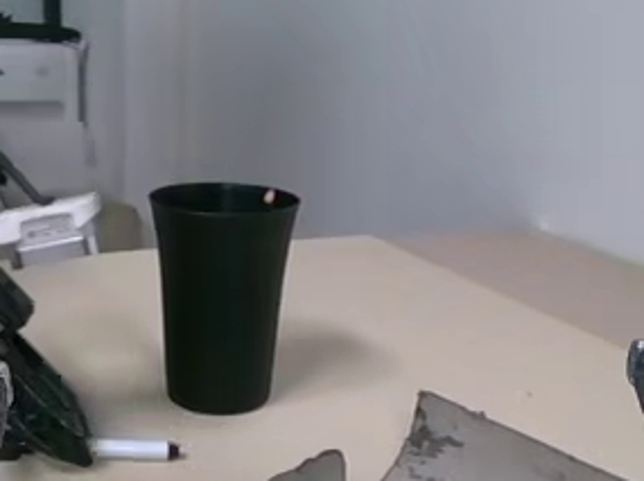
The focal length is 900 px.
### Is the spot at column 206, row 416 less than 20 cm away from where the picture was taken? (Y/N)
N

### Tell me how far into the scene the spot at column 288, row 380 sits, measured from the camera.
about 52.5 cm

### distance the spot at column 172, row 204 and the spot at column 3, row 337
about 12.8 cm

### Find the depth of the spot at column 523, row 206.
about 89.3 cm

### how far is it the spot at column 109, row 355 to the spot at column 288, row 380
about 11.1 cm

### How far off is the spot at column 109, row 355 from whoever took this picture?
about 53.3 cm

